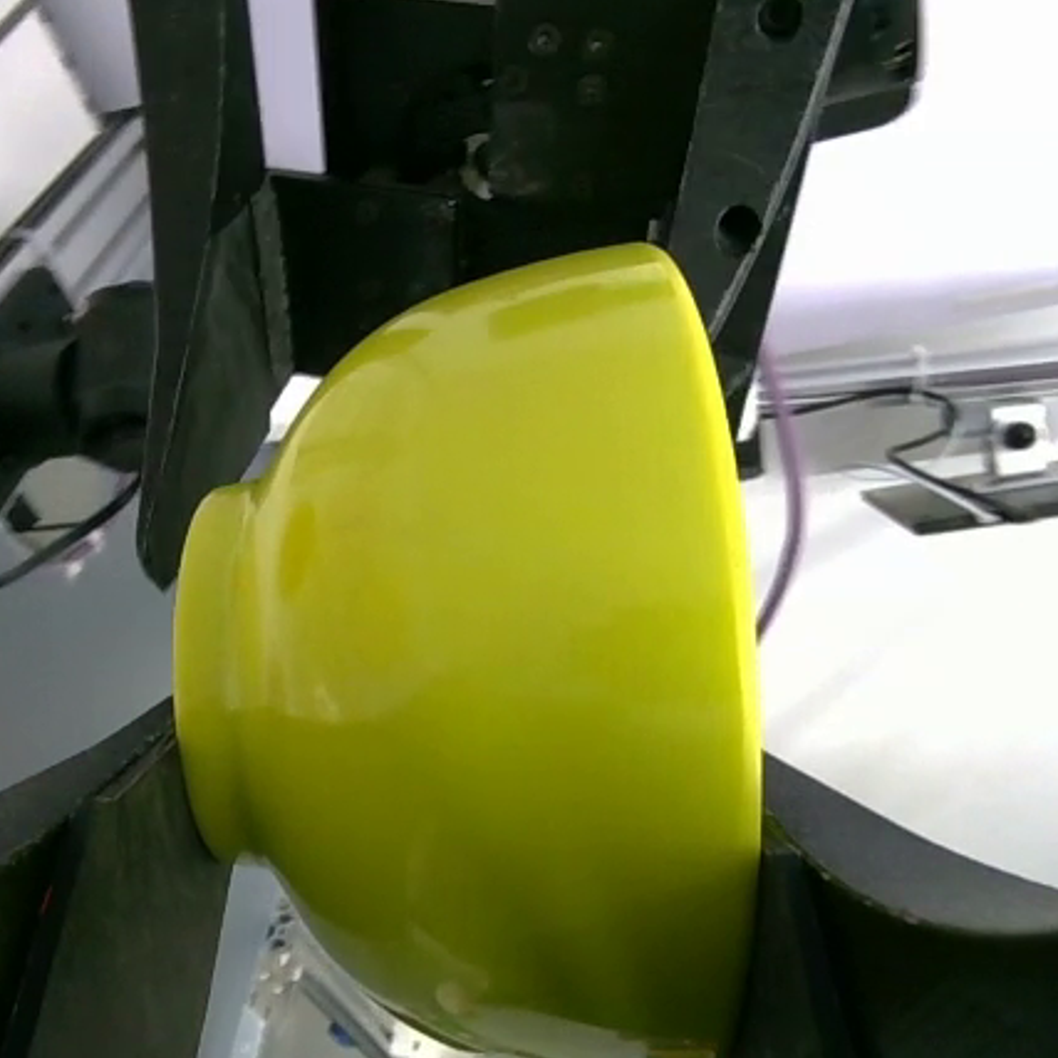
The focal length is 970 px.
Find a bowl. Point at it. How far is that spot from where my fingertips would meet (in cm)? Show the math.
Where the fingertips would meet: pixel (446, 689), depth ~ 14.9 cm
Bowl: pixel (469, 690), depth ~ 9.0 cm
Ahead = object depth - fingertip depth = 9.0 - 14.9 = -5.9 cm
Right of the fingertips ~ 0.5 cm
Down from the fingertips ~ -0.7 cm
Distance = sqrt(ahead**2 + right**2 + down**2) = sqrt((-5.9)**2 + 0.5**2 + (-0.7)**2) = 6.0 cm
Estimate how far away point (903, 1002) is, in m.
0.06
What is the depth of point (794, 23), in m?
0.16
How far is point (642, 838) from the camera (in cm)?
8.7
